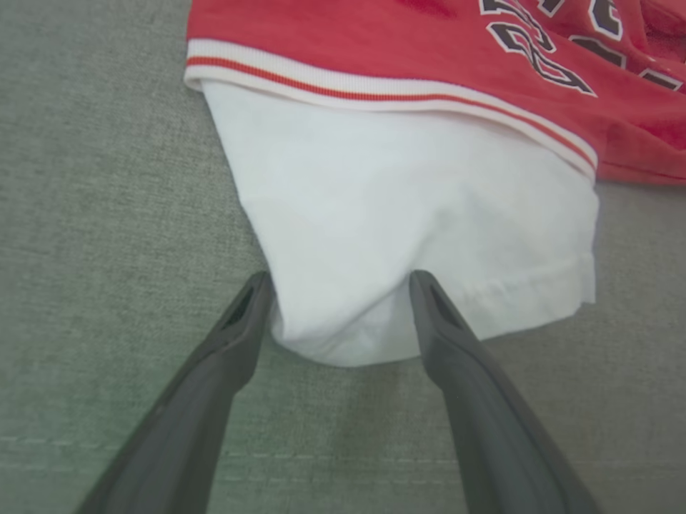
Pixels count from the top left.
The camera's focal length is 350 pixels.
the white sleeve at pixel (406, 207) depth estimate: 4.8 in
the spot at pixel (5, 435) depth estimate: 3.1 in
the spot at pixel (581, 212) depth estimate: 5.3 in
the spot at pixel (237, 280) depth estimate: 4.0 in
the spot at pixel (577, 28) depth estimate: 8.5 in
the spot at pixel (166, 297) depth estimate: 3.8 in
